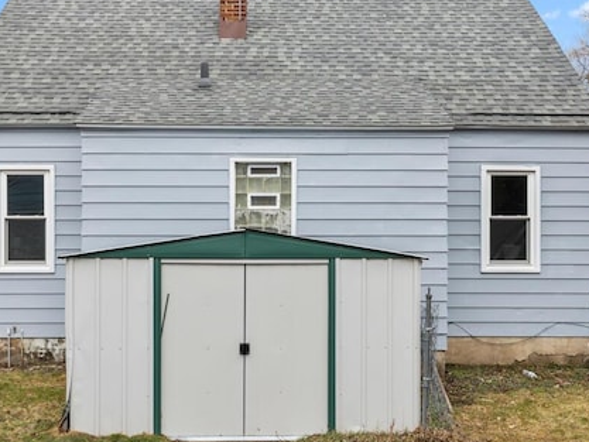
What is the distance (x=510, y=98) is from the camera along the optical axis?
1045cm

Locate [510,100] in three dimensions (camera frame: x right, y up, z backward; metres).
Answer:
(3.37, 1.88, -10.39)

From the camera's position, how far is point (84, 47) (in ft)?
36.4

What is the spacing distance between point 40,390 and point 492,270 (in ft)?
21.7

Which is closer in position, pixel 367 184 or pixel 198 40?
pixel 367 184

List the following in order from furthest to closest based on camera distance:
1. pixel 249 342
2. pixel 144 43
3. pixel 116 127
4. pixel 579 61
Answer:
pixel 579 61
pixel 144 43
pixel 116 127
pixel 249 342

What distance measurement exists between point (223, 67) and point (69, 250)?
379 centimetres

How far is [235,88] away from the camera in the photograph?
10085 mm

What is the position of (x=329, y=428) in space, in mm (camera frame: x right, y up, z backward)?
(355, -2113, -6887)

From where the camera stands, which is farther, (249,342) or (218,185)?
(218,185)

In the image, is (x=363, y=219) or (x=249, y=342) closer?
(x=249, y=342)

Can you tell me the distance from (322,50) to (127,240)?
4.70 m

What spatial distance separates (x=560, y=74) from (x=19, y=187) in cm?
883

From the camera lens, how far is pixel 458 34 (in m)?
11.8

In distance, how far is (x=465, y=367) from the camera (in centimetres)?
1014

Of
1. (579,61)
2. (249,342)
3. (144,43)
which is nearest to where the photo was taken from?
(249,342)

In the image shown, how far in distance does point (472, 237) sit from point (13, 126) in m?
7.10

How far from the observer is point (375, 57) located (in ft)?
36.6

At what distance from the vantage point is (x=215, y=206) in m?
9.41

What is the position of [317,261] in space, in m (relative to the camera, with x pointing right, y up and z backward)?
(0.23, -0.42, -6.91)

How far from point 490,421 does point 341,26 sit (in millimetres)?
7331

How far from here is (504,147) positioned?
10.2 m

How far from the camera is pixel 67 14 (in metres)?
11.8
